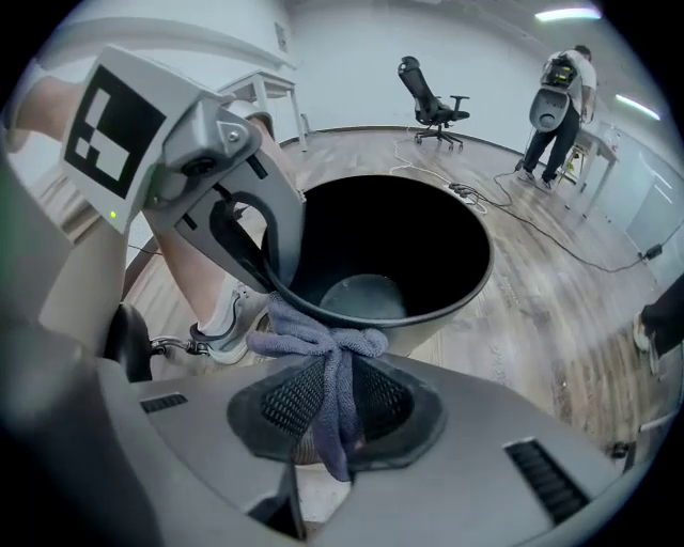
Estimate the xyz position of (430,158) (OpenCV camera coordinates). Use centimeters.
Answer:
(77.6, -96.4, 111.4)

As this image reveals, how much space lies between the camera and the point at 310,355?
96 mm

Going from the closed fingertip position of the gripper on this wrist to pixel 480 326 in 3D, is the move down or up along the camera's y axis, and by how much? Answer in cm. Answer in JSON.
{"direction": "down", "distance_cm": 7.4}

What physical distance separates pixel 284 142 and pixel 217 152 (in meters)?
3.086

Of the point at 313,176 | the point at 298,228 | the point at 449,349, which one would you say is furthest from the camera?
the point at 313,176

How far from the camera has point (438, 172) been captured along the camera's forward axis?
885 millimetres

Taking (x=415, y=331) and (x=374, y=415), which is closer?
(x=374, y=415)

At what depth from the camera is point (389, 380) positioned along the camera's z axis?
6.5 centimetres

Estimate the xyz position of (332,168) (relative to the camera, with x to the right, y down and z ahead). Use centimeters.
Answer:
(-4.6, -73.0, 103.4)

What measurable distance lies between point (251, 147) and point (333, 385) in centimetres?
15.6

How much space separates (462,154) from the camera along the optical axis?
4.245 ft

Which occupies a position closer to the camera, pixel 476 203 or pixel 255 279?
pixel 255 279

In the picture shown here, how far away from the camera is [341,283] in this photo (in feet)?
0.740

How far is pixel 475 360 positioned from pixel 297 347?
36.7 cm

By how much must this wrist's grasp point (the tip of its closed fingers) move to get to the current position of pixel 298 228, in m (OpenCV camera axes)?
(-0.024, -0.086, 0.011)

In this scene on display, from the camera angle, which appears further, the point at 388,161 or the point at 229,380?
the point at 388,161

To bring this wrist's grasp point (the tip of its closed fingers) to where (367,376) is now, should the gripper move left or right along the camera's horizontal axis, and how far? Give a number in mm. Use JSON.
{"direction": "right", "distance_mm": 23}

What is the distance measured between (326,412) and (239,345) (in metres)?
0.301

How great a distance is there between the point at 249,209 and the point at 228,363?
2.386 feet

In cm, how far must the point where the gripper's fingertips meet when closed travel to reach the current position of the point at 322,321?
2.0

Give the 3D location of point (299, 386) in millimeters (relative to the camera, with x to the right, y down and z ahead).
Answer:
(-20, 58, 71)

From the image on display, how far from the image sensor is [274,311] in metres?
0.115

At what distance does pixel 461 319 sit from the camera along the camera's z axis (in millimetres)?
310

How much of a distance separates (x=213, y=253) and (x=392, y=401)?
0.512ft

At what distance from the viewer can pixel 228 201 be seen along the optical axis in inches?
3.86

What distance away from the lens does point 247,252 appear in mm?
130

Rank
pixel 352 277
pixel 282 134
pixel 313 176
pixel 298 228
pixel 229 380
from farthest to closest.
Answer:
pixel 282 134, pixel 313 176, pixel 352 277, pixel 298 228, pixel 229 380
